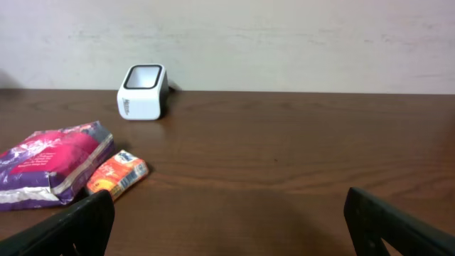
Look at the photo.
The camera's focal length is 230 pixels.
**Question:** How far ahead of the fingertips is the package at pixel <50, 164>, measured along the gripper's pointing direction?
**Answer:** 146mm

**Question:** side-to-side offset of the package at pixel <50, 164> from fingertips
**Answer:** left 201mm

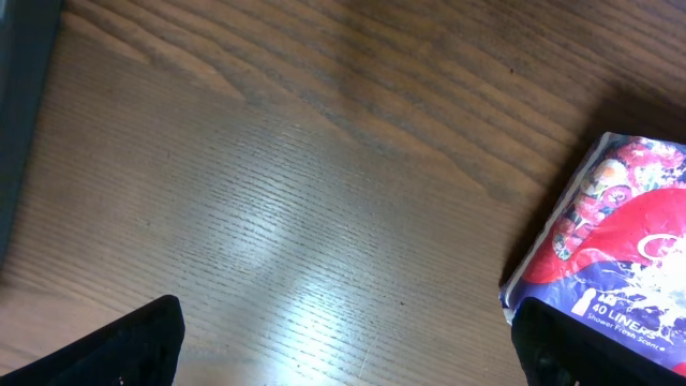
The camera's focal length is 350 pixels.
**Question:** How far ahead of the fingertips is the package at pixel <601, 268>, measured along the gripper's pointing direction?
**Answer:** 68mm

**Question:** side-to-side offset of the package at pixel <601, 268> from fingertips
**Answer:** right 130mm

